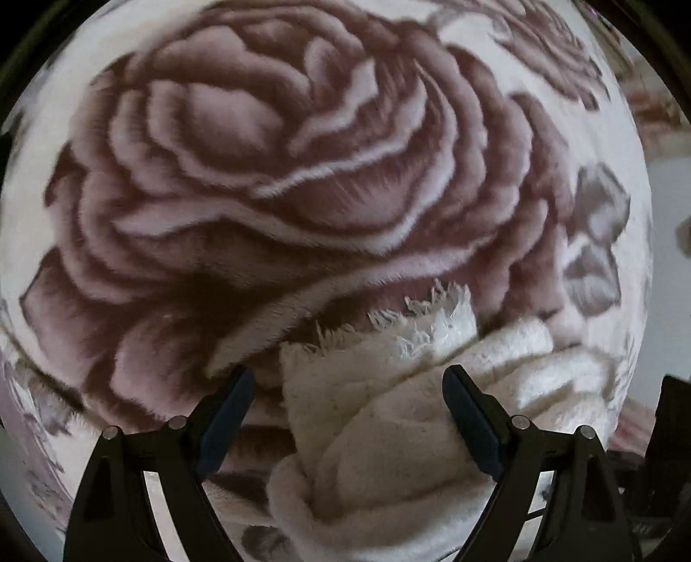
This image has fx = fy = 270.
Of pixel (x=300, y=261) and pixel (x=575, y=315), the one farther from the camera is pixel (x=575, y=315).
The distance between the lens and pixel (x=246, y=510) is 14.0 cm.
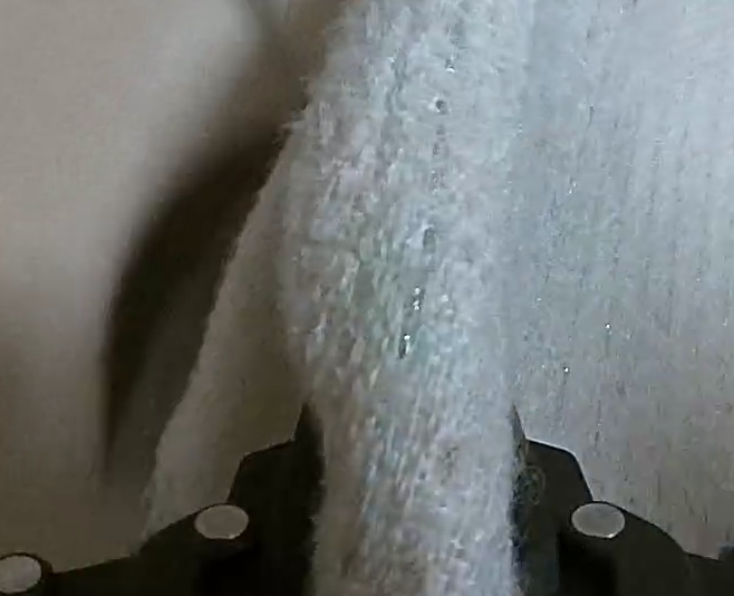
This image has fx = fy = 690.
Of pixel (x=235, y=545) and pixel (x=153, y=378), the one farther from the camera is pixel (x=153, y=378).
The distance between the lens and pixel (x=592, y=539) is 7.2 cm.
